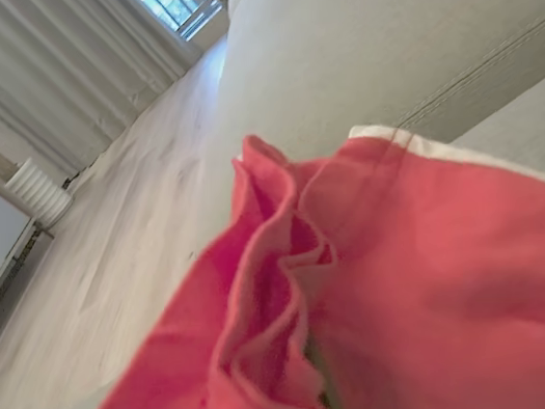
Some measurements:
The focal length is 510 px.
farther-by point (81, 83) vs point (45, 223)	0.51 metres.
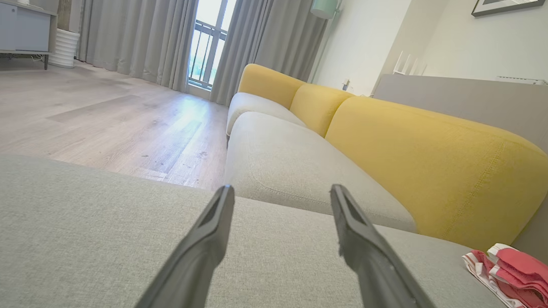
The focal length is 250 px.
farther-by point (480, 9) vs the garment @ (533, 293)	1.12 metres.
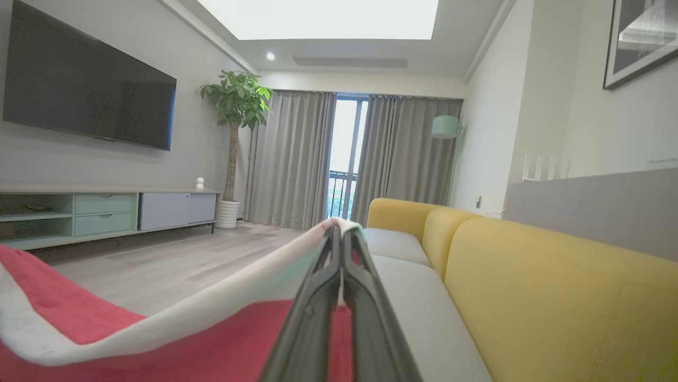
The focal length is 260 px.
farther-by point (332, 200) vs point (420, 320)	3.17 metres.
